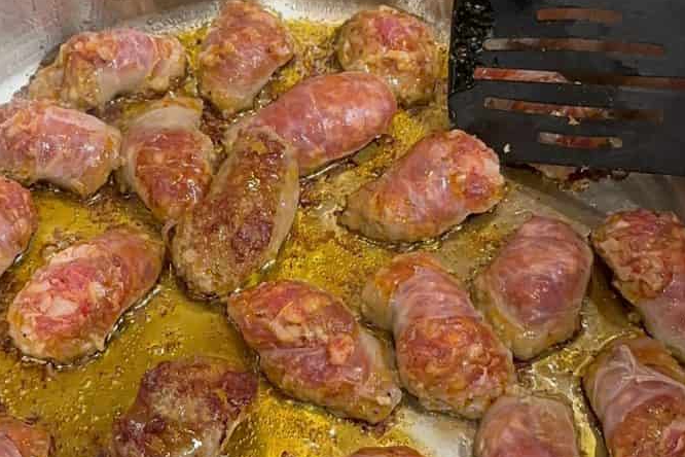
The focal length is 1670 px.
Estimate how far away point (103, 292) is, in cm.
51.9
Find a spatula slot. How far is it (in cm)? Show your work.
Pixel: (574, 110)
Endpoints: (483, 104), (662, 117)
Size in pixels = sqrt((662 - 483)^2 + (117 - 104)^2) = 179 px
Actual size: about 5.9 cm
Distance = focal length * actual size / size in pixels = 1670 * 5.9 / 179 = 55.0 cm
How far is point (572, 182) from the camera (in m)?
0.576
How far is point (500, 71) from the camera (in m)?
0.565
